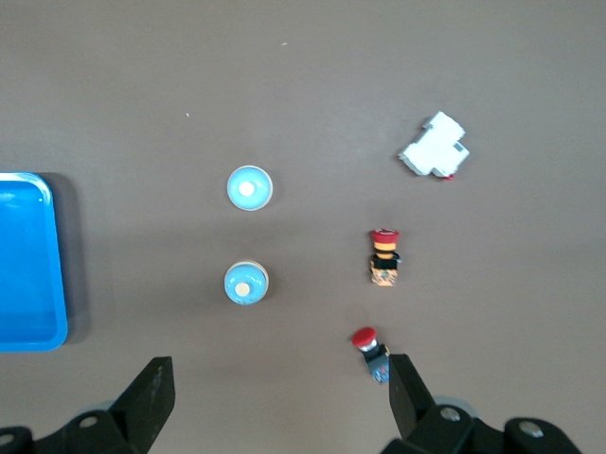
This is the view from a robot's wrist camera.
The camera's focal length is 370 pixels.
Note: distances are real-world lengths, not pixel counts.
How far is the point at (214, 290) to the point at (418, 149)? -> Measured in 3D, the distance from the point at (214, 290) to the point at (418, 149) is 0.357 m.
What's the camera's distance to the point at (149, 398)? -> From where the picture was taken, the point at (149, 398) is about 0.125 m away.
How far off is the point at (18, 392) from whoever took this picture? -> The camera is separated from the point at (18, 392) by 0.585 m.
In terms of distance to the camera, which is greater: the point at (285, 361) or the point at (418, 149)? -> Measured from the camera, the farther of the point at (285, 361) and the point at (418, 149) is the point at (285, 361).
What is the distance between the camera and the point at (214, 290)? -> The distance from the camera to the point at (214, 290) is 0.554 m.
